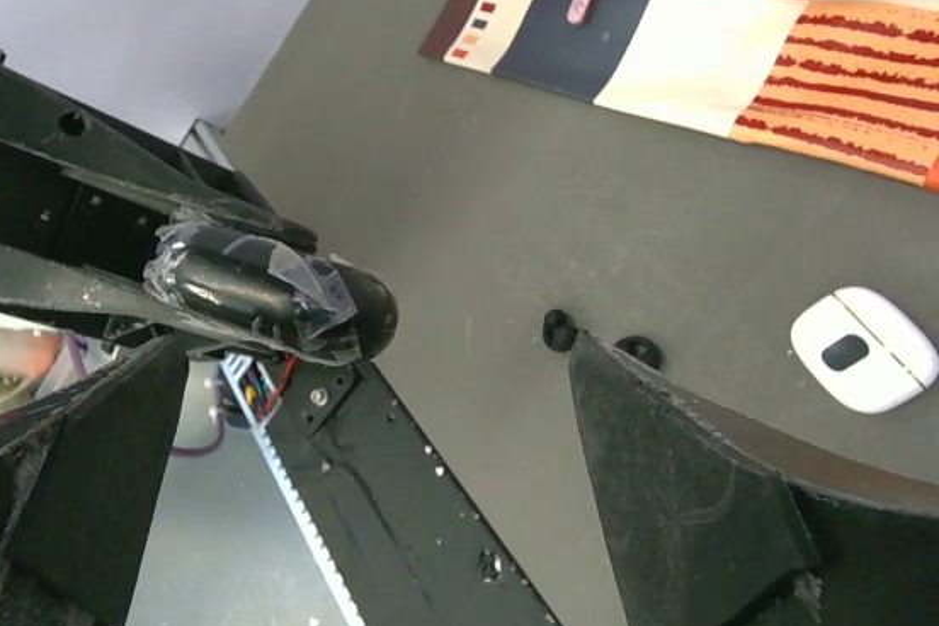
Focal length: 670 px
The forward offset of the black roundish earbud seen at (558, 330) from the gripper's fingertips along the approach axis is 5.7 in.
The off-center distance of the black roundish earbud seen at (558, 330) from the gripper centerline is 4.0 in right.
